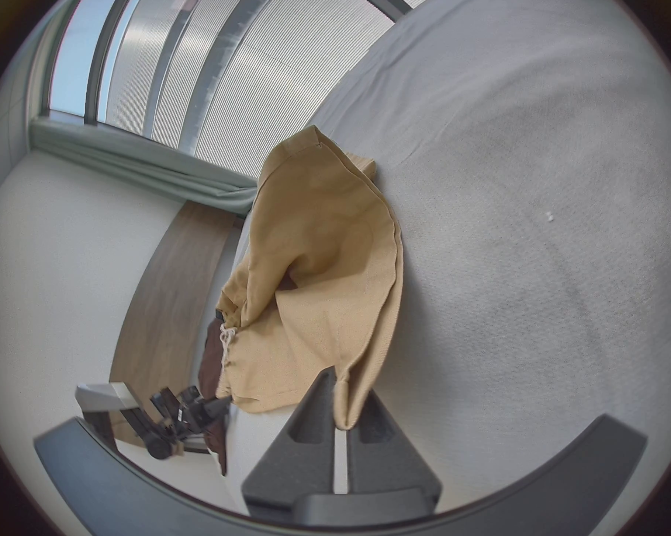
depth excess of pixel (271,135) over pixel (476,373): 91.6 cm.
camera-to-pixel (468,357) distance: 6.8 cm.
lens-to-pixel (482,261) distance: 7.6 cm.
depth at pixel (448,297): 8.5 cm.
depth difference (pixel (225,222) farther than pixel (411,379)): 115.5 cm.
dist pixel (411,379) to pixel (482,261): 6.8 cm.
